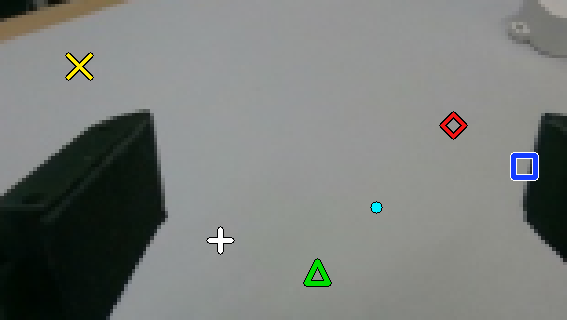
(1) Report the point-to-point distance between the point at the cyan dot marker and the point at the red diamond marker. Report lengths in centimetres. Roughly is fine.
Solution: Close to 9 centimetres.
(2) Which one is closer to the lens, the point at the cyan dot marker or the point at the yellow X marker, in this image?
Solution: The point at the cyan dot marker, by the look of it.
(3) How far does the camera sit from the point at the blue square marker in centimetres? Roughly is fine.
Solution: It's roughly 25 centimetres from the lens.
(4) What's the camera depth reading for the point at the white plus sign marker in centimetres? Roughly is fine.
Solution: Its depth is about 23 centimetres.
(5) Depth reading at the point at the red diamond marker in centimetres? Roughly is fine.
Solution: It's about 28 centimetres away.
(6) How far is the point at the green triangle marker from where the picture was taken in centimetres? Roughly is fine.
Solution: Roughly 21 centimetres.
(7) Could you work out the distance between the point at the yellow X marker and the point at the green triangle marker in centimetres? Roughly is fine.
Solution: About 28 centimetres apart.
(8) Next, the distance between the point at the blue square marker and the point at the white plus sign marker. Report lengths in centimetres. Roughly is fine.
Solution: I get 17 centimetres.
